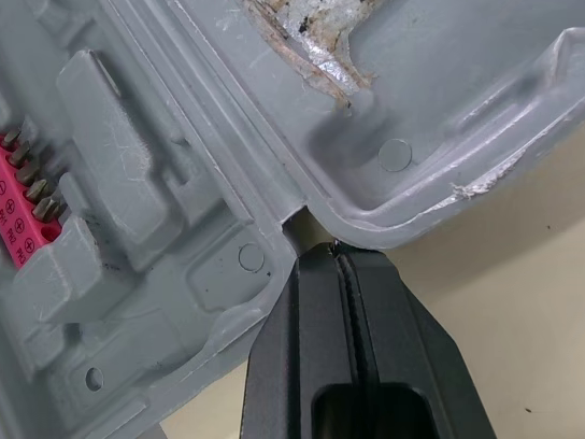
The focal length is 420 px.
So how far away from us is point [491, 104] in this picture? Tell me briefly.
Approximately 3.6 inches.

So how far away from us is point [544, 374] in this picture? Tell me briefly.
Approximately 3.8 inches.

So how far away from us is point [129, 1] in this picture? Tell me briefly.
Approximately 4.8 inches.

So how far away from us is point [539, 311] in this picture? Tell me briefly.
Approximately 3.8 inches.

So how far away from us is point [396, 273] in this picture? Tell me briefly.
Approximately 3.2 inches.

